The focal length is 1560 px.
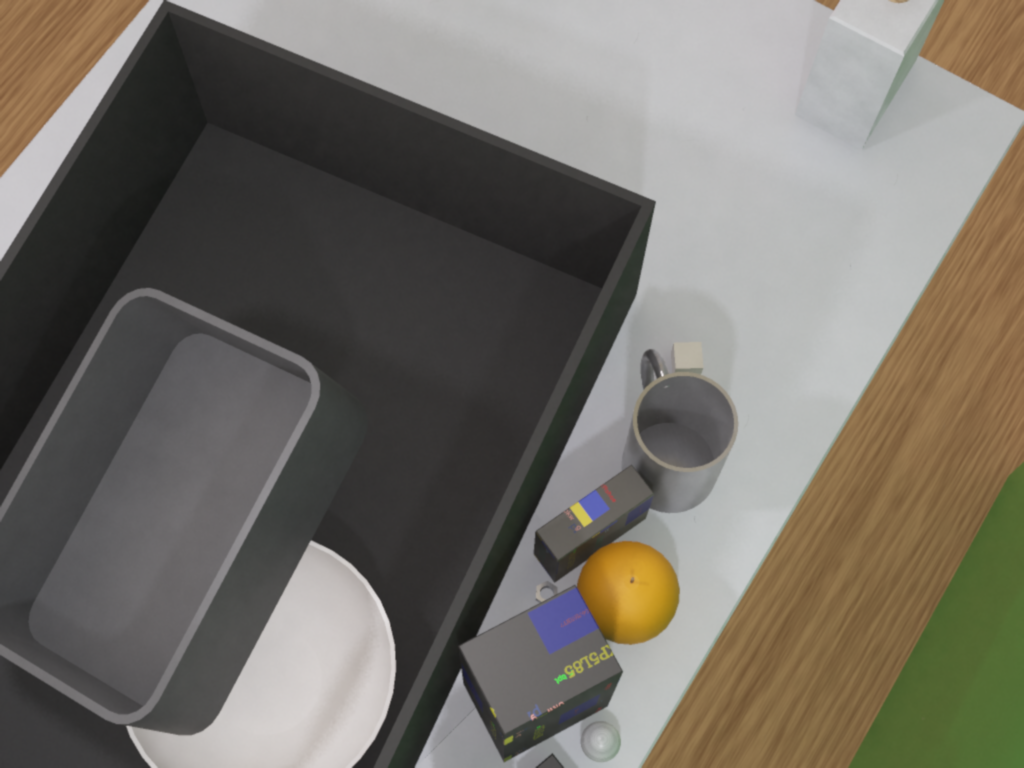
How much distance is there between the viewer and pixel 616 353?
1.25m

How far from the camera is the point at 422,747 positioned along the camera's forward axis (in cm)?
113.3

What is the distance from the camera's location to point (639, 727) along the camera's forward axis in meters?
1.15

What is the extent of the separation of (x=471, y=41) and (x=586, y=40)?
100 millimetres

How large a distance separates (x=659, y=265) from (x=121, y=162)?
1.430 feet

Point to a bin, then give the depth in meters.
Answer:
(167, 512), 1.125 meters

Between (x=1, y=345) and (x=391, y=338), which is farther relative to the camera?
(x=391, y=338)

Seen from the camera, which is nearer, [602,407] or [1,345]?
[1,345]

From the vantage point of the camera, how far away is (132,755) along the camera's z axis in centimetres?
114.2

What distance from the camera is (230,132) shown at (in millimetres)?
1317

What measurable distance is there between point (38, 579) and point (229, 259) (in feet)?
1.00

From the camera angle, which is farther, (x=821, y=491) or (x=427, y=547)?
(x=821, y=491)

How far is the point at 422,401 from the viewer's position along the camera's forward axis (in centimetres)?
123.7

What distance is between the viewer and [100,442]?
113.1 cm

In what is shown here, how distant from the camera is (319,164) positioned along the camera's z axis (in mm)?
1296

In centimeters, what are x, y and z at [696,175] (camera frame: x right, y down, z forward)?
(15.5, -17.5, 131.0)

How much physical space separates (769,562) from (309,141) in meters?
0.93

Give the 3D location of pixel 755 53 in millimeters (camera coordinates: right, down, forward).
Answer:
(211, -287, 1351)

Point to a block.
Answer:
(687,357)
